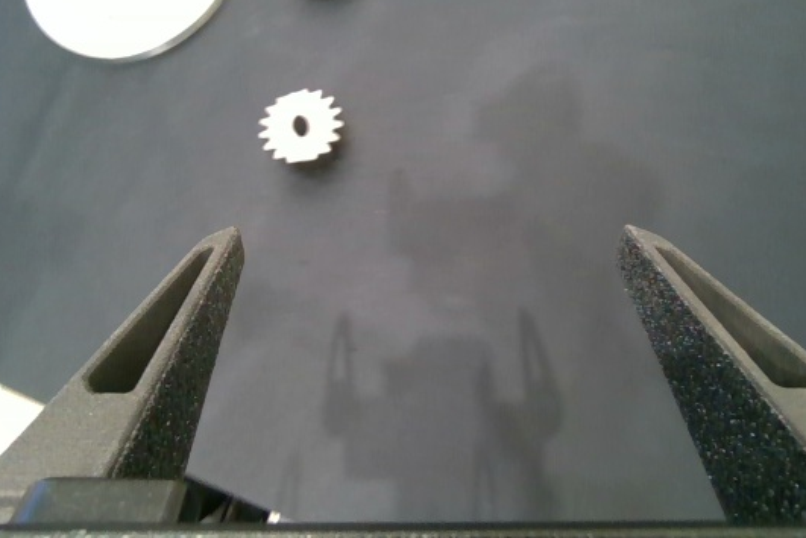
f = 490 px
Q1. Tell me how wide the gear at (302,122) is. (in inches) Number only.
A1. 1.7

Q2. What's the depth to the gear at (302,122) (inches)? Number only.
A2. 11.2

